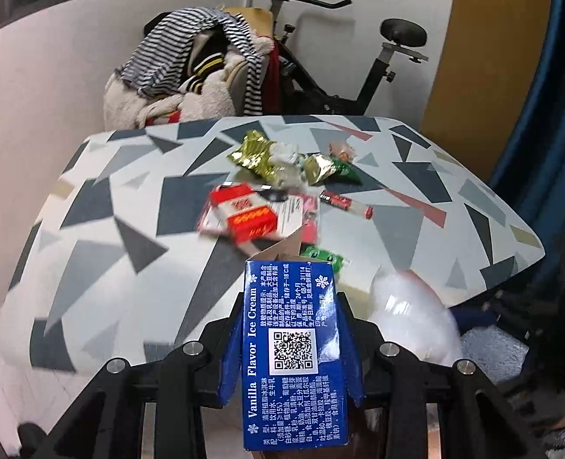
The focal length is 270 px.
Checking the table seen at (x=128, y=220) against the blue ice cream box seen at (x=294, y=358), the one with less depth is the blue ice cream box.
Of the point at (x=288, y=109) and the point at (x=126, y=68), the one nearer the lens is the point at (x=126, y=68).
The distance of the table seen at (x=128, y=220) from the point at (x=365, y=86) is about 107.4 cm.
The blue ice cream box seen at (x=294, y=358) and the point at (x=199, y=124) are 64.1 cm apart.
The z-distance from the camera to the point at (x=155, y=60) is 74.3 cm.
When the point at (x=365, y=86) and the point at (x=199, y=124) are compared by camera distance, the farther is the point at (x=365, y=86).
